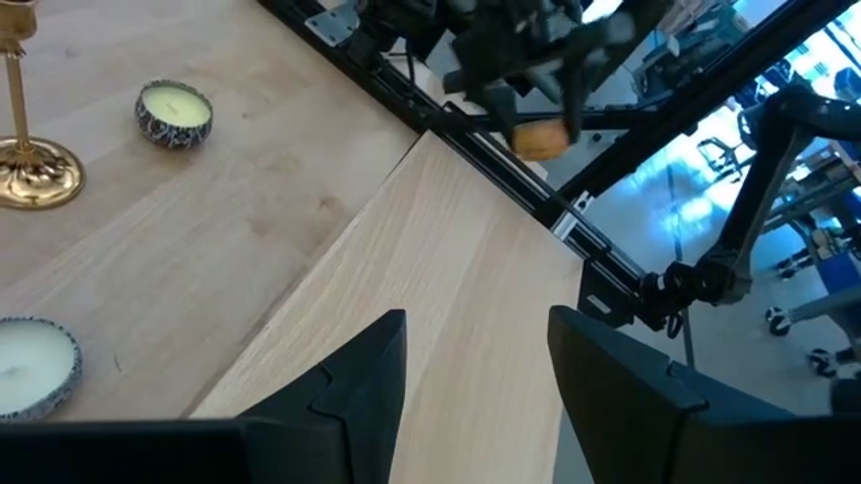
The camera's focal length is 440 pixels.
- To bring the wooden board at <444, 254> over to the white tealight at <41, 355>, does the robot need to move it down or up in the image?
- down
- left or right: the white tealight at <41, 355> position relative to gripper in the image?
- left
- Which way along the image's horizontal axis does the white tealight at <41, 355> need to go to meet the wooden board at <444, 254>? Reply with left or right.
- right
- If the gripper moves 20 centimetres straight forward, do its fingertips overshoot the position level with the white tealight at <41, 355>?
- yes
